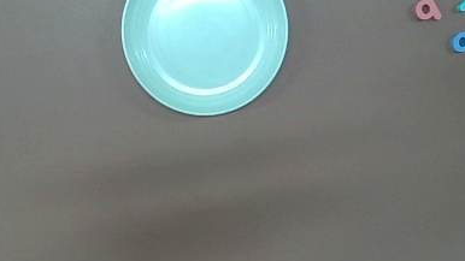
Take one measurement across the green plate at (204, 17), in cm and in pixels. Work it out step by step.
Actual span ≈ 19.6 cm
Opposite edges: (122, 30), (287, 30)
Span in pixels = 287 − 122 = 165 px
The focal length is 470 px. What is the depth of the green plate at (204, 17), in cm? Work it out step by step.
Distance = focal length × actual span ÷ span in pixels = 470 × 19.6 ÷ 165 = 55.8 cm
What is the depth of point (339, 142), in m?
0.613
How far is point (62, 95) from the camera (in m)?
0.593
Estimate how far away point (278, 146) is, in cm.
61.3
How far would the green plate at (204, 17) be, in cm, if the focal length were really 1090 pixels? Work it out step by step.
Distance = focal length × actual span ÷ span in pixels = 1090 × 19.6 ÷ 165 = 129.5 cm
